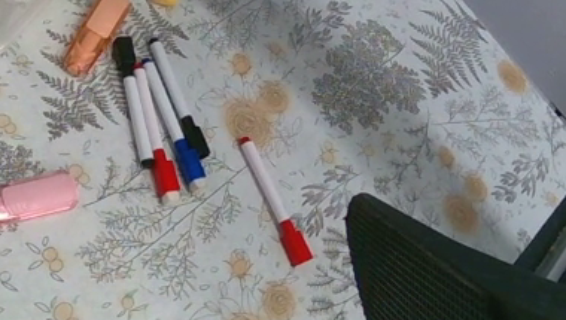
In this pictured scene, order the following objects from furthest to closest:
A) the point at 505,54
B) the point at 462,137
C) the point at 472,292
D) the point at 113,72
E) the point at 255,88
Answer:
1. the point at 505,54
2. the point at 462,137
3. the point at 255,88
4. the point at 113,72
5. the point at 472,292

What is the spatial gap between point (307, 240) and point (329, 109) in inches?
5.11

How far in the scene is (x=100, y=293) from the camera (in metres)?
0.399

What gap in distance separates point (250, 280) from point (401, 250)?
35.4 cm

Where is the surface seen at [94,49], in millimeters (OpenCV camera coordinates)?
(-139, -81, 454)

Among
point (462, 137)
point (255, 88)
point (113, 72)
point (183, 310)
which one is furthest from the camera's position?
point (462, 137)

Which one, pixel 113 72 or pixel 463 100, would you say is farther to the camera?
pixel 463 100

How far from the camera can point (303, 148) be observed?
21.36 inches

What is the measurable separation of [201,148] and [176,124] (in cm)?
2.6

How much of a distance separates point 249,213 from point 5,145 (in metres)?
0.186

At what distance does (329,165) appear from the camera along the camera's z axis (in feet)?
1.807

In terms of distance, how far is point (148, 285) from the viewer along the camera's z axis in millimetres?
419

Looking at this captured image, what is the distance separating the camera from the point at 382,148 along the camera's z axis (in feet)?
1.950

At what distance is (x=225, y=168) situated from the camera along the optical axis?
491 mm

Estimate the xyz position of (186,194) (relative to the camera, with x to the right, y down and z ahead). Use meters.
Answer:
(-0.070, 0.025, 0.462)

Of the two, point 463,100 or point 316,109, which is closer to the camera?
point 316,109

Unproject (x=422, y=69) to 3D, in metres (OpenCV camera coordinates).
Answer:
(0.136, -0.092, 0.673)

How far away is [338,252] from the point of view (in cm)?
52.0

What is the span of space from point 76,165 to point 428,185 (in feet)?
1.065

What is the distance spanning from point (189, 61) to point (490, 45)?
39.2 centimetres

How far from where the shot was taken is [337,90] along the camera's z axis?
594 mm

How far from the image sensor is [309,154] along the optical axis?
1.786ft

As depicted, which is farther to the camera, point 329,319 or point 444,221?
point 444,221
